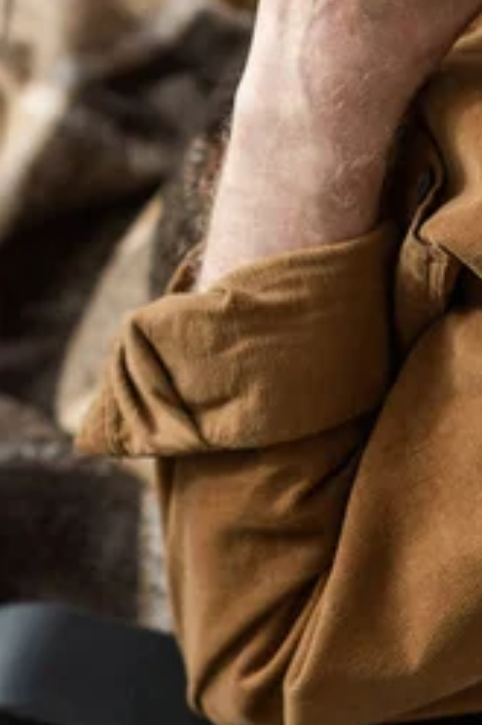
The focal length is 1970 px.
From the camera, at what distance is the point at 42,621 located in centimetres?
94

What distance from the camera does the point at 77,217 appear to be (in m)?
1.31

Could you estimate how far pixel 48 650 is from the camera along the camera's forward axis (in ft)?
3.04

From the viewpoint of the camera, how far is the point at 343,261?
0.82 metres

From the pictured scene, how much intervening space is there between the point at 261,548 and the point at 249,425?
0.07 metres

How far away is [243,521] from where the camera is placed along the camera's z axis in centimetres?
85

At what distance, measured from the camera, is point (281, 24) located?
0.83 m

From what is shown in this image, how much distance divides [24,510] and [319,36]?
420 mm

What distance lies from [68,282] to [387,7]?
1.79ft

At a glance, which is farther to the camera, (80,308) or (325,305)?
(80,308)

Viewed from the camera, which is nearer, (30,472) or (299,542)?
(299,542)

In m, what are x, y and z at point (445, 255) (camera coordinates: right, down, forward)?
(0.08, -0.04, 0.81)

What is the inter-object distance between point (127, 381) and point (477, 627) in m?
0.19

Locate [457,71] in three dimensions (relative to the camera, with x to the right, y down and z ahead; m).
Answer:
(0.09, -0.12, 0.84)

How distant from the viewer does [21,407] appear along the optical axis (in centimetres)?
118

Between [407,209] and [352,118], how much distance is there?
56 millimetres

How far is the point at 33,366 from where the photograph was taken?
4.17 feet

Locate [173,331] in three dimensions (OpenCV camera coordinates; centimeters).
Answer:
(-3, -1, 83)

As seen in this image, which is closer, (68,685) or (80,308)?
(68,685)

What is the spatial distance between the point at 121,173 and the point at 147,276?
0.14 m

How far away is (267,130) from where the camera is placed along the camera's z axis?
837 mm
